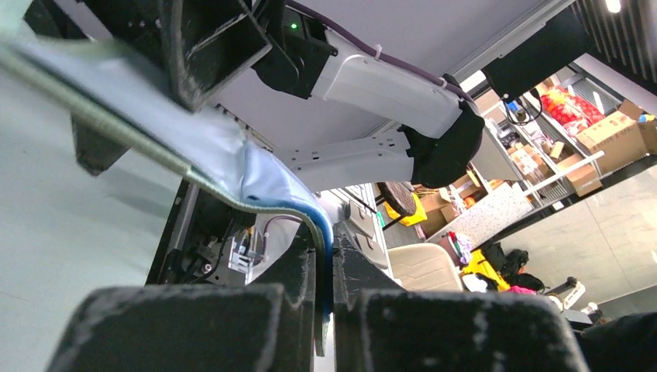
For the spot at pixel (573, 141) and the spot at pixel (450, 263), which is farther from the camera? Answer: the spot at pixel (573, 141)
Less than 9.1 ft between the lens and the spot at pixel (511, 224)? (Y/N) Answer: N
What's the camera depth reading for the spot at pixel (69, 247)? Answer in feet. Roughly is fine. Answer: 1 ft
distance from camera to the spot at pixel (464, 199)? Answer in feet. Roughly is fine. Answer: 13 ft
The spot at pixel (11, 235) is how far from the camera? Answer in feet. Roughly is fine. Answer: 1 ft
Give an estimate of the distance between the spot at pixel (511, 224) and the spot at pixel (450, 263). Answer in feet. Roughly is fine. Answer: 9 ft
